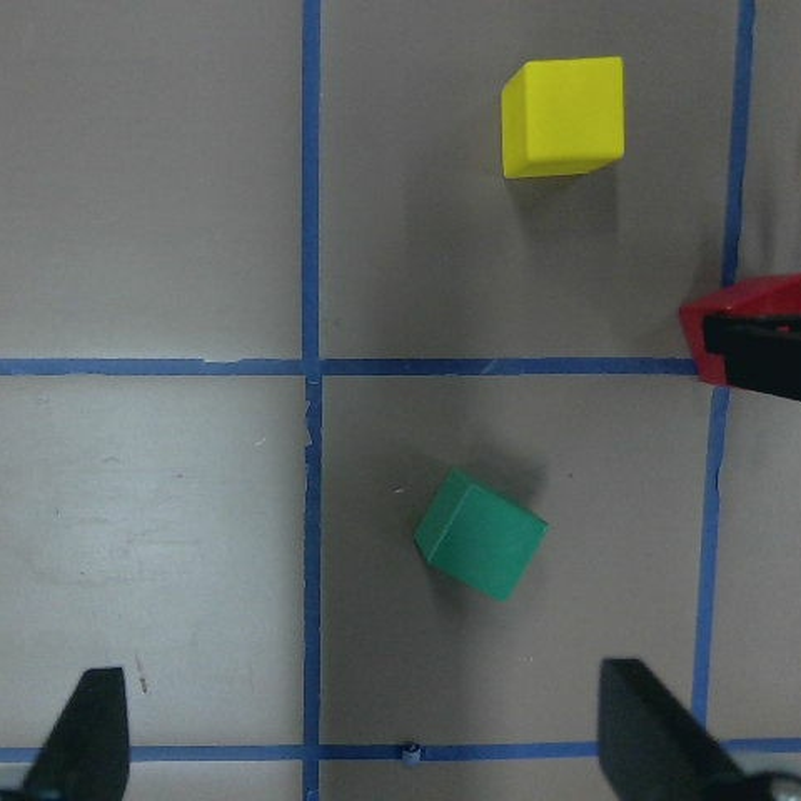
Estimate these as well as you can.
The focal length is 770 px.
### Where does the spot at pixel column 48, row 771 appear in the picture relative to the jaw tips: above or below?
Below

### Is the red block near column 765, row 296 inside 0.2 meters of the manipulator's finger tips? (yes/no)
No

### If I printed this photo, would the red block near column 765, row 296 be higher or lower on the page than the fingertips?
Higher

